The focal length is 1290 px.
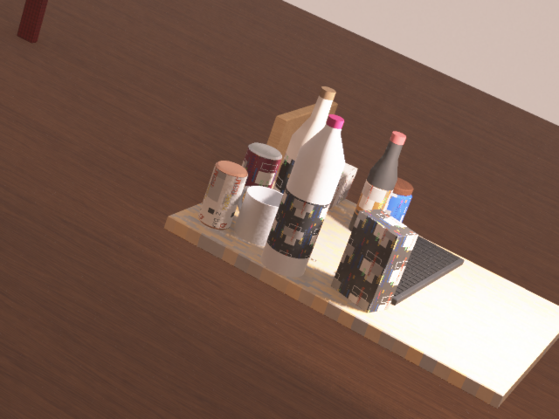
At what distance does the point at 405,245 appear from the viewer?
2.357 meters

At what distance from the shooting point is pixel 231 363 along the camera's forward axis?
3.455 m

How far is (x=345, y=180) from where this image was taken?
281.5 cm

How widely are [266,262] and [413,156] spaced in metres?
3.297

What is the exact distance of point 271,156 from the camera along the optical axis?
265.2cm

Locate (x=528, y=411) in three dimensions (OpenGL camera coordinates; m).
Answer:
(0.729, -0.591, -3.770)

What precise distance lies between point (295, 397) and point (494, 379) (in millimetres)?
1164

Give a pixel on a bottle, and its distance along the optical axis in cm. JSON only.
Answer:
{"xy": [306, 202], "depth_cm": 235.7}

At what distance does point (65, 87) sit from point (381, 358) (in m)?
1.893

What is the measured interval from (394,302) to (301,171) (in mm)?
320

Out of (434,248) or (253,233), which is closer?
(253,233)

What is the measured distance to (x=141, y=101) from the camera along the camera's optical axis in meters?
5.135

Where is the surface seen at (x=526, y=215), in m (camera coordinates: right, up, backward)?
(1.036, -0.024, -5.417)

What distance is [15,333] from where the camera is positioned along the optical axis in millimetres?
3237

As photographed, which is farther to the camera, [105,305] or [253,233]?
[105,305]

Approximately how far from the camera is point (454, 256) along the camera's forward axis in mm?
2744

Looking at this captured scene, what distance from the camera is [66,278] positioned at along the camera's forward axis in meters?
3.585

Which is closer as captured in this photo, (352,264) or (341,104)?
(352,264)
